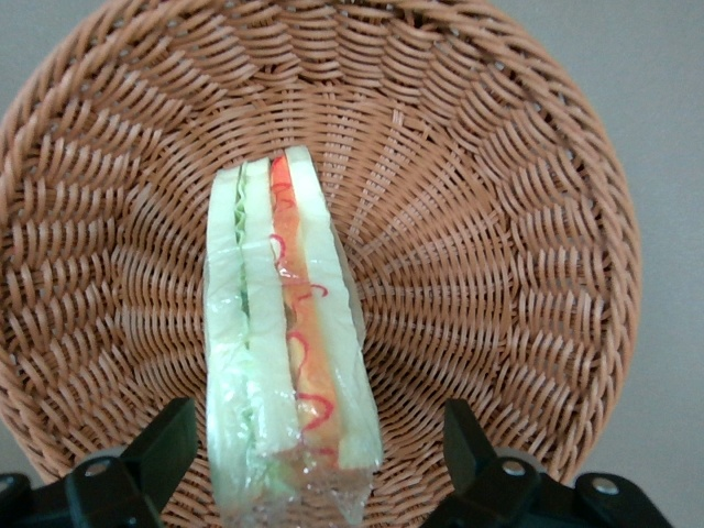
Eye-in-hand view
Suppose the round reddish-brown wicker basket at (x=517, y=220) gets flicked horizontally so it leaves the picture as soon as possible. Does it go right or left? Right.
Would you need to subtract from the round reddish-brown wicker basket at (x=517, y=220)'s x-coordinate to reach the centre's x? Yes.
